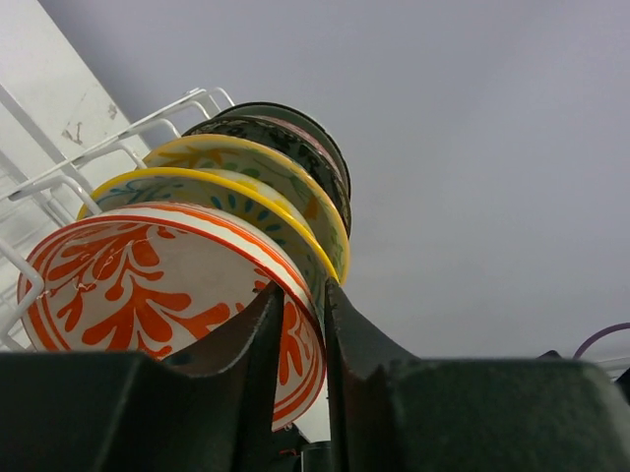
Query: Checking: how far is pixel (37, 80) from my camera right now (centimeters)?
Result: The camera is 44.3 cm from pixel (37, 80).
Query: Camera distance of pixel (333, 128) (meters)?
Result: Roughly 0.546 m from the viewpoint.
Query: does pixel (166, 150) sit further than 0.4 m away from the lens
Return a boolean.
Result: False
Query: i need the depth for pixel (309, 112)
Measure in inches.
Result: Looks like 21.3 in.
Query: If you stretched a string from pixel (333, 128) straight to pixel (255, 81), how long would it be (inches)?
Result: Around 5.0 in.
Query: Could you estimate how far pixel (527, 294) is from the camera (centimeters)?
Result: Close to 63.2 cm.
